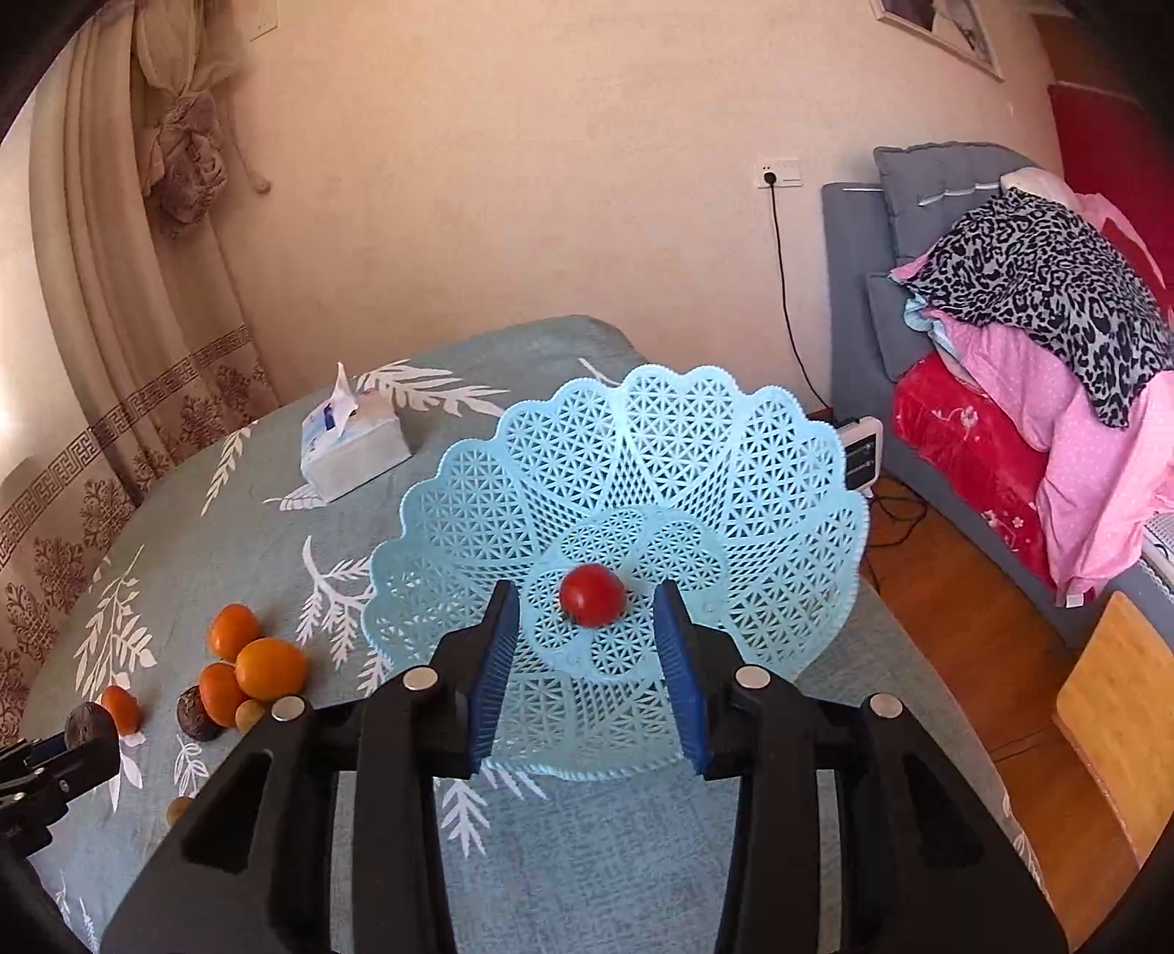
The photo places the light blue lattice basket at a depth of 9.3 inches.
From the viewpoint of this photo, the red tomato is 7.3 inches away.
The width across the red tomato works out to 1.1 inches.
